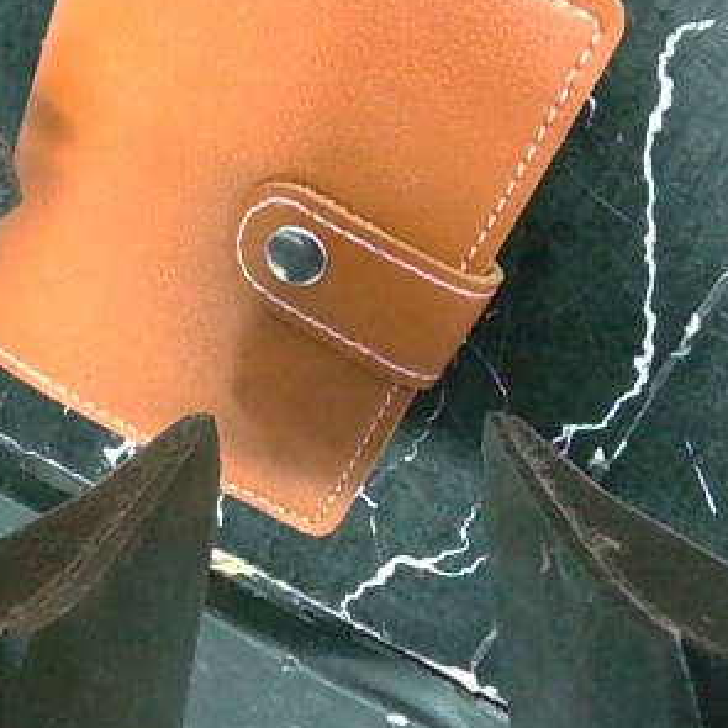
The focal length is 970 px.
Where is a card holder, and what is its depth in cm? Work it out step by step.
Location: (314, 82)
Endpoints: (45, 39), (500, 282)
Span in the image = sqrt((500 - 45)**2 + (282 - 39)**2) = 516 px
True span ~ 8.1 cm
Distance = focal length * true span / span in the image = 970 * 8.1 / 516 = 15.2 cm
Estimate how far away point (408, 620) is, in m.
0.197
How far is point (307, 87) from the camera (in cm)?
14.0
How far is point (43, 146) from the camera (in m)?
0.158
